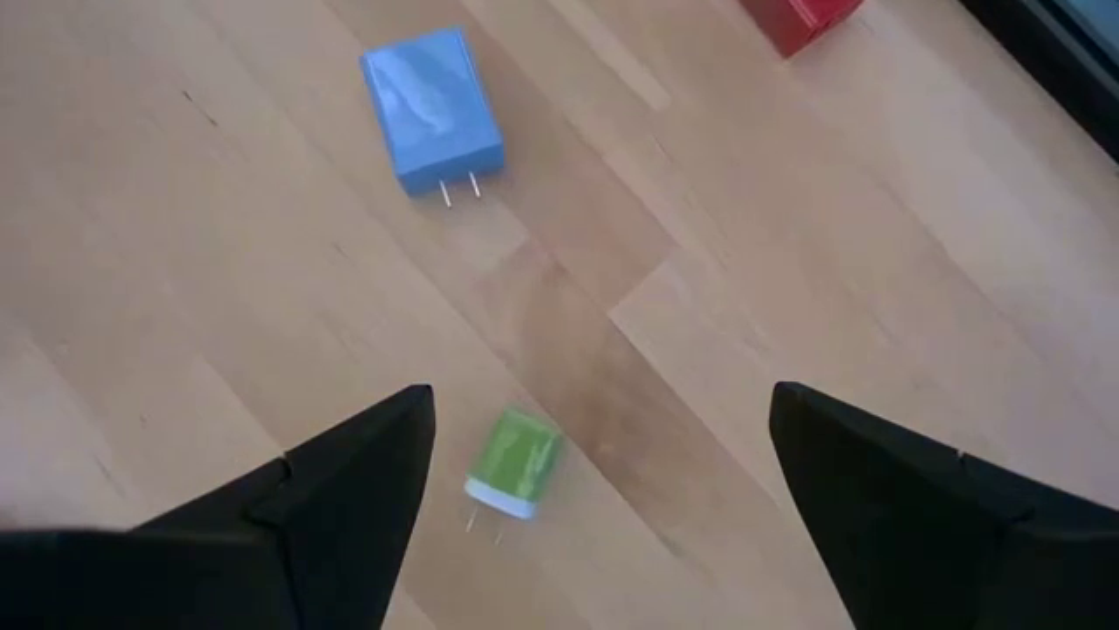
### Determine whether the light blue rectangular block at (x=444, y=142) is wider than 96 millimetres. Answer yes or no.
no

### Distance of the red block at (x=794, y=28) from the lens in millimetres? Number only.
258

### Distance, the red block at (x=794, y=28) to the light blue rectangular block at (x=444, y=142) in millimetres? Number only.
168

